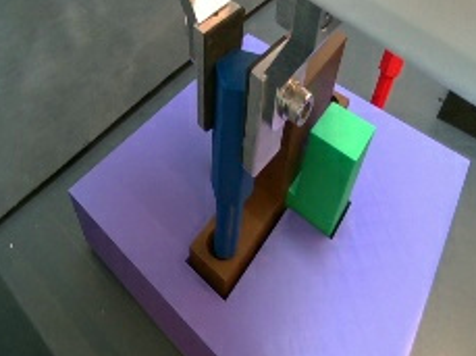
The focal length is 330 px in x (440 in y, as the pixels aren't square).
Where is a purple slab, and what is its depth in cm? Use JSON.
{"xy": [312, 346], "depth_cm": 18.7}
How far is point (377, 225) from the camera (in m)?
0.231
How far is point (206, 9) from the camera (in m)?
0.124
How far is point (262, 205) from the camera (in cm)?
22.6
